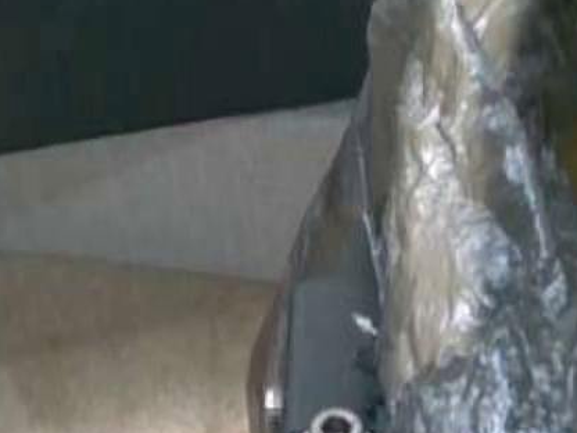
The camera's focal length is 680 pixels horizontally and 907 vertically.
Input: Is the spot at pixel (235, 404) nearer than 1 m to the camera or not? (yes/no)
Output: yes
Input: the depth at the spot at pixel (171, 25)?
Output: 0.451 m
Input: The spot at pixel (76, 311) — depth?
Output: 0.651 m
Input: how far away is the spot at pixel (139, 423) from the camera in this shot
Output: 0.578 m
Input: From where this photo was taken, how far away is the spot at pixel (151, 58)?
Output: 0.466 m
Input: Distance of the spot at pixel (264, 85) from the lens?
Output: 0.488 m
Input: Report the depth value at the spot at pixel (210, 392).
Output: 0.589 m
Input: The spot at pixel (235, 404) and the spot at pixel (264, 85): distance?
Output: 0.216 m
